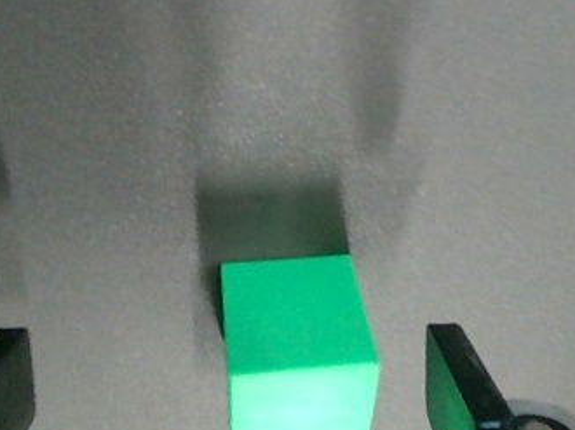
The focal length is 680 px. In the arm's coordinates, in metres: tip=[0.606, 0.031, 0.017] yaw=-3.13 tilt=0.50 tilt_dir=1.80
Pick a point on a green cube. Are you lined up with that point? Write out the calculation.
Green cube: pixel (300, 354)
Where the gripper would land: (231, 370)
Gap right in the image ≈ 0.016 m
Gap up in the image ≈ 0.009 m
Image right, in the arm's axes = (cos(yaw), sin(yaw)) = (cos(-3.13), sin(-3.13)) = (-1.000, -0.012)
Image up, in the arm's axes = (-sin(yaw), cos(yaw)) = (0.012, -1.000)
Move = gap right * image right + gap up * image up = 0.016 * (-1.000, -0.012) + 0.009 * (0.012, -1.000) = (-0.016, -0.009) m
Goal = tip + move = (0.606, 0.031) + (-0.016, -0.009) = (0.590, 0.022) m
Length of the move = sqrt((-0.016)^2 + (-0.009)^2) = 0.018 m
Lined up (within 0.02 m)? 0.018 < 0.02, so yes
